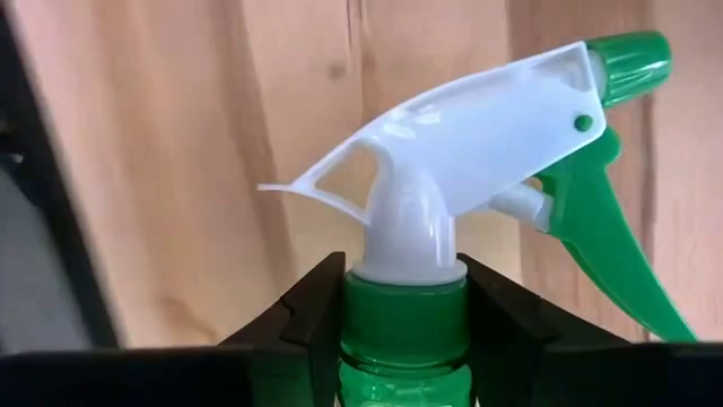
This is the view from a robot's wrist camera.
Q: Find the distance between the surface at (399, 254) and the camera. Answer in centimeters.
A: 8.0 cm.
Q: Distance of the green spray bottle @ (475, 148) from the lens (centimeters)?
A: 8.0 cm.
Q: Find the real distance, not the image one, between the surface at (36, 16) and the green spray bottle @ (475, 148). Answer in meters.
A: 0.173 m.
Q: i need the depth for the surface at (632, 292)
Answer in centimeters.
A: 8.4 cm.
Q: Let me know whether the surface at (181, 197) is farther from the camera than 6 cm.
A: Yes.
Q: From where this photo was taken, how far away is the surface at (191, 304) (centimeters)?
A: 16.3 cm.
